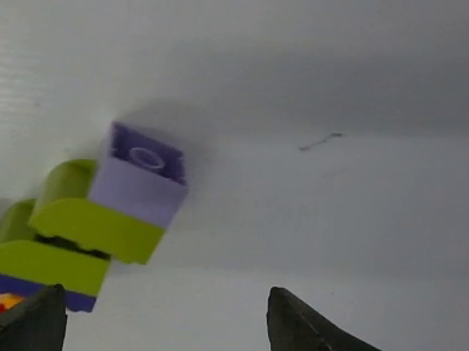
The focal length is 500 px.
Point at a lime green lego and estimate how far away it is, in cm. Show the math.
Pixel: (63, 214)
Edge pixels: (43, 186), (159, 239)
Apparent span = sqrt((159 - 43)^2 + (239 - 186)^2) = 128 px
Real span ≈ 4.9 cm
Depth = focal length * real span / apparent span = 500 * 4.9 / 128 = 19.1 cm
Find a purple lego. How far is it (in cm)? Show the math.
Pixel: (139, 181)
Edge pixels: (99, 160), (185, 194)
Apparent span = sqrt((185 - 99)^2 + (194 - 160)^2) = 92 px
Real span ≈ 3.2 cm
Depth = focal length * real span / apparent span = 500 * 3.2 / 92 = 17.4 cm
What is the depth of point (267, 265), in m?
0.236
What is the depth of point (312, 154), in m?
0.202
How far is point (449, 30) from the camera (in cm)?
17.6
